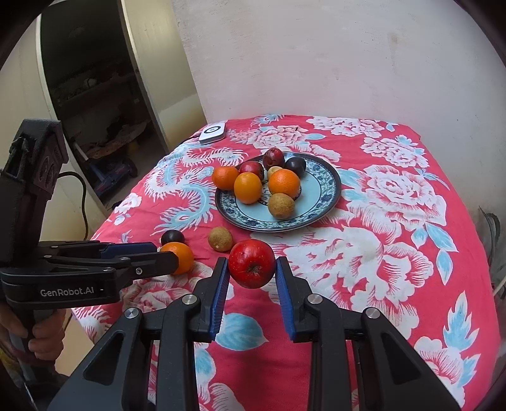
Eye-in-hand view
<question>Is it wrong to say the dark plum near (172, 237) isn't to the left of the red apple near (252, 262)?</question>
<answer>Yes</answer>
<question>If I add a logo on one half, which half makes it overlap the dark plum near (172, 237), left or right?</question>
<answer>Left</answer>
